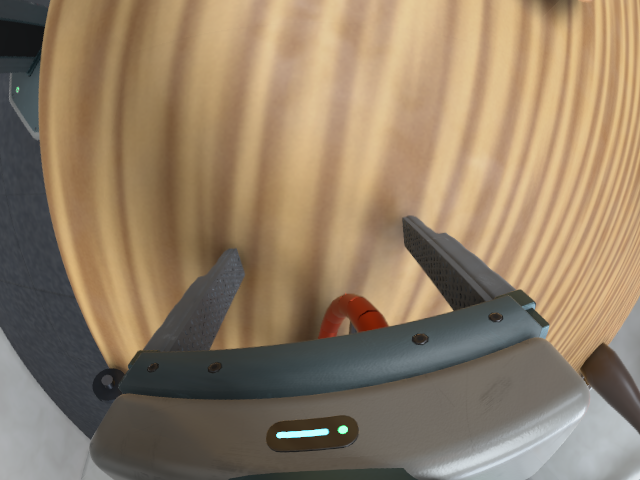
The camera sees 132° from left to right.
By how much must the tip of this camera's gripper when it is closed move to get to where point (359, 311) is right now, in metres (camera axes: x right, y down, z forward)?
(0.020, 0.032, -0.066)

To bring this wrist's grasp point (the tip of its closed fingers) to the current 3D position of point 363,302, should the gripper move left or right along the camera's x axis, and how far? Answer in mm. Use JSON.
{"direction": "right", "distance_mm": 24}

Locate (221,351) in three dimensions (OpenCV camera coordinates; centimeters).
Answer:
(-3.1, 3.5, 7.8)

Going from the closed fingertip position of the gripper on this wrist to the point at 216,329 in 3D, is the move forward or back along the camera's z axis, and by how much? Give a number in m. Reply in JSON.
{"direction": "back", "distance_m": 0.063}

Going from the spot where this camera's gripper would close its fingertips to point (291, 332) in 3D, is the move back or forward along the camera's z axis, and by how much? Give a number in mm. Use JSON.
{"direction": "forward", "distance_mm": 50}

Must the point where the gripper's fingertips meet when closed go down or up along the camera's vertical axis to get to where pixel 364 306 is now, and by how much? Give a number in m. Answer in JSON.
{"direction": "down", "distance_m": 0.030}

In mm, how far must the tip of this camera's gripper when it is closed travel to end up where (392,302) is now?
102

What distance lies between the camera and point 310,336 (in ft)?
0.866

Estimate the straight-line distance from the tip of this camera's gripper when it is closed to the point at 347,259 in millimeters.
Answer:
31

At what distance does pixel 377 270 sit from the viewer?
237mm

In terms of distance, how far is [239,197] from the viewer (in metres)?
0.192

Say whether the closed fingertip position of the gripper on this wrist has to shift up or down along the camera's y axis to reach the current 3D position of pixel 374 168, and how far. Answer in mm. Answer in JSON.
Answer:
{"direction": "up", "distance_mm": 57}

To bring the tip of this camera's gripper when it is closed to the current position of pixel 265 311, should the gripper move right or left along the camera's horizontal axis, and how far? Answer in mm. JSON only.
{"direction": "left", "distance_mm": 50}

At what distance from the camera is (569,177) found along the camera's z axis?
222 mm

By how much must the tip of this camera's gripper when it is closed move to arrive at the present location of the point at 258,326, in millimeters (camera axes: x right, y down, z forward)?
(-59, 76, 41)

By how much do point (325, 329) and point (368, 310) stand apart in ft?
0.307

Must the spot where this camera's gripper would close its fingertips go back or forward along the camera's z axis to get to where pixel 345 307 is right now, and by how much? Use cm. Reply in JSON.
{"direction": "back", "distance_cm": 4.7}

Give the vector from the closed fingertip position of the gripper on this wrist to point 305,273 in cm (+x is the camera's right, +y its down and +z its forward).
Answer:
(-1.3, 2.2, 2.0)
